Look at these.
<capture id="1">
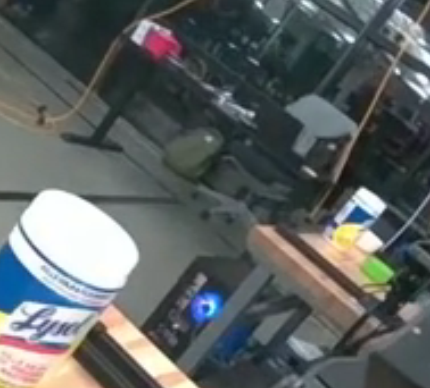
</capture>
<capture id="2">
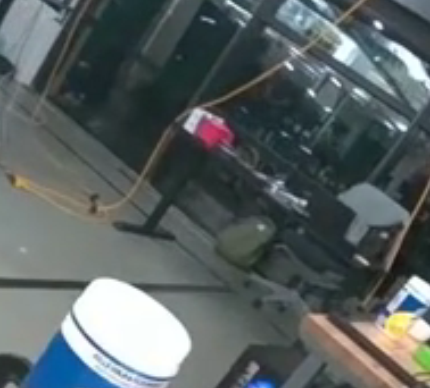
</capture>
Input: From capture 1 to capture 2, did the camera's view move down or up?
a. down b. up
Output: b. up
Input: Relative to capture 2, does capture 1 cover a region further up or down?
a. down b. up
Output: a. down
